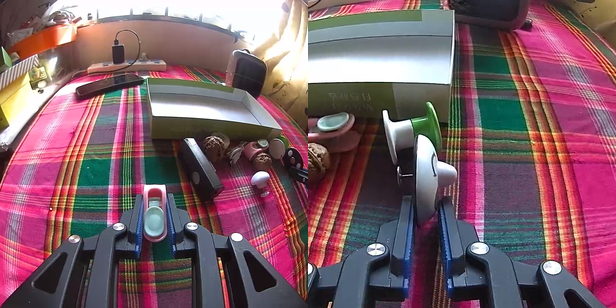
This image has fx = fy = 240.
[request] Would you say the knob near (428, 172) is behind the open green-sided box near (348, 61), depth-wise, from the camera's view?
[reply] Nope
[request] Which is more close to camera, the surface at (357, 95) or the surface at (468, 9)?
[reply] The surface at (357, 95) is closer to the camera.
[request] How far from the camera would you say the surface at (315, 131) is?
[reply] 13.4 centimetres from the camera.
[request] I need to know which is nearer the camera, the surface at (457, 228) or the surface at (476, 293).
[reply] The surface at (476, 293), I think.
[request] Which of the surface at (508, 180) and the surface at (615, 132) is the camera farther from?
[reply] My answer is the surface at (615, 132).
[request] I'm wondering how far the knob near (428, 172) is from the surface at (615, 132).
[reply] Looks like 17.9 centimetres.
